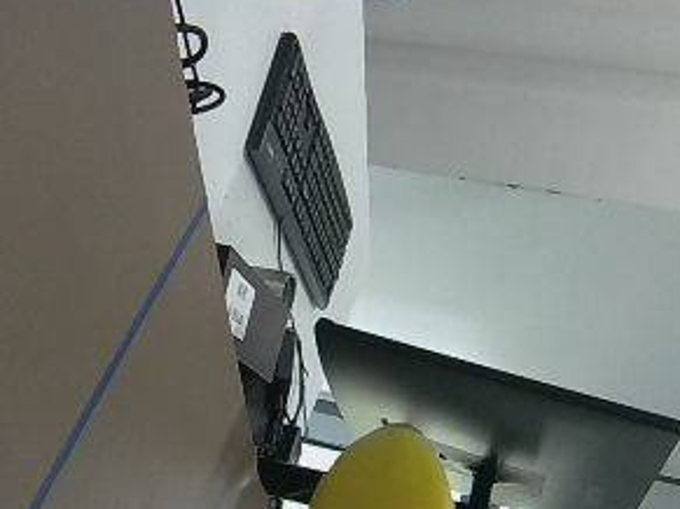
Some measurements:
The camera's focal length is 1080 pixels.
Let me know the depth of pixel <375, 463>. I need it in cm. 26.9 cm
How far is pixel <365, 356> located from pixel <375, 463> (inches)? 28.9 in
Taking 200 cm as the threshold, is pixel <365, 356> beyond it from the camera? no
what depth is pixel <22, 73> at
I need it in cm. 49.6 cm
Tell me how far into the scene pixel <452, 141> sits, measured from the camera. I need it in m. 2.469 m
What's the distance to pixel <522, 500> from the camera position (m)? 1.216 m
